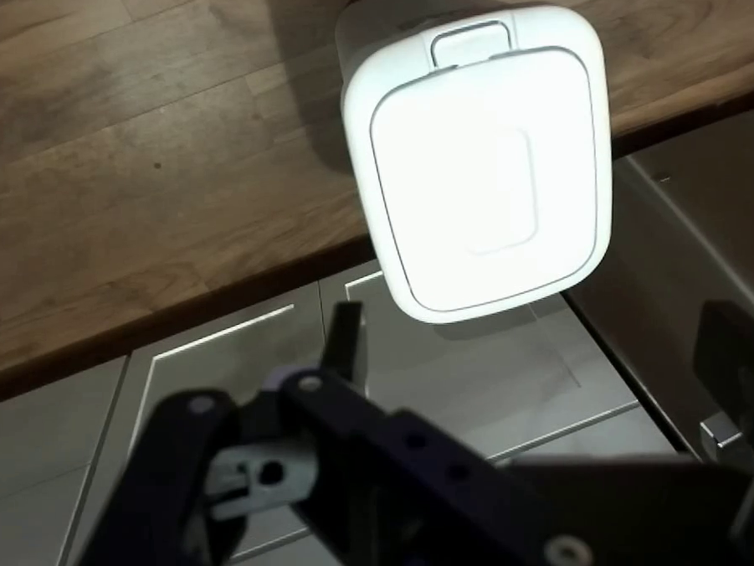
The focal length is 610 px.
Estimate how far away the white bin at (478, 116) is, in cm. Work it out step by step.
Physical size ≈ 31.0 cm
Edges: (352, 161), (609, 138)
Size in the image = √((609 - 352)² + (161 - 138)²) = 258 px
Depth = focal length · physical size / size in the image = 610 · 31.0 / 258 = 73.3 cm
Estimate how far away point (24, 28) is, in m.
1.070
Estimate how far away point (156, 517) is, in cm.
8.2
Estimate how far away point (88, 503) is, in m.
0.966
